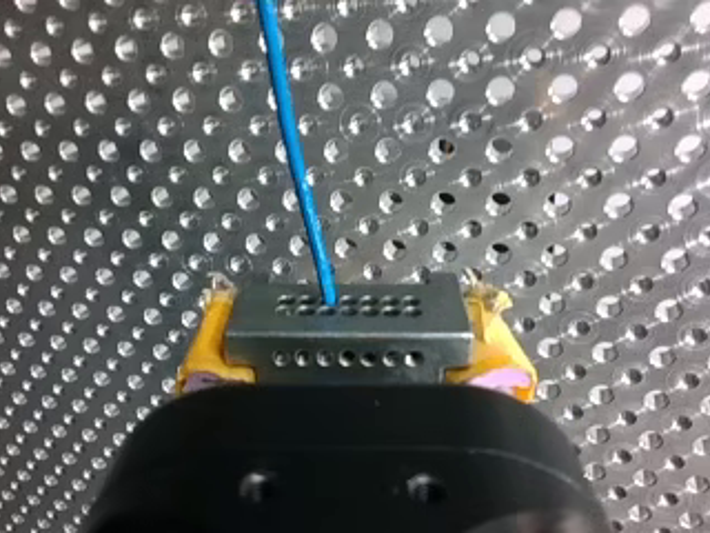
viewer distance to the surface at (176, 316): 31.0 cm.
distance from camera to the surface at (78, 83): 26.9 cm.
camera range to the grey connector at (349, 323): 11.8 cm.
the surface at (664, 425) depth estimate: 26.5 cm.
greater camera distance (the surface at (688, 229), the surface at (285, 483)): The surface at (688, 229).
dist the grey connector at (349, 323) to the surface at (686, 43): 15.5 cm.
